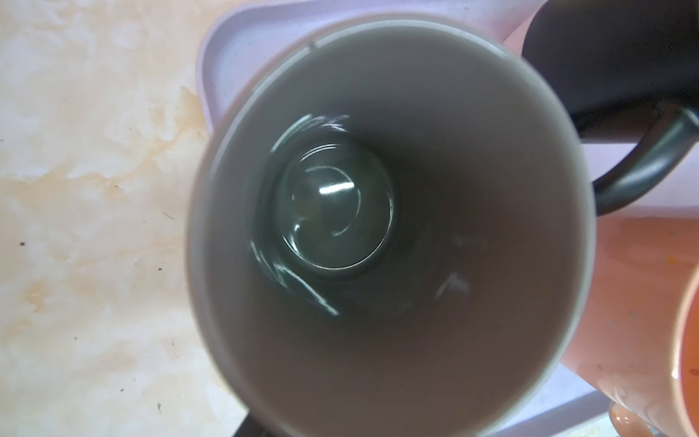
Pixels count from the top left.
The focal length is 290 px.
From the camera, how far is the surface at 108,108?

6 inches.

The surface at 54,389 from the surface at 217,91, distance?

6 inches.

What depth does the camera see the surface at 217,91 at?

6 inches.

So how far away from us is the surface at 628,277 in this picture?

4 inches.

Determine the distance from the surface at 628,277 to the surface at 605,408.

6 inches.

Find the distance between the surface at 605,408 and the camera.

8 inches.

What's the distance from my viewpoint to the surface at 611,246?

5 inches.

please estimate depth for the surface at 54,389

6 inches.

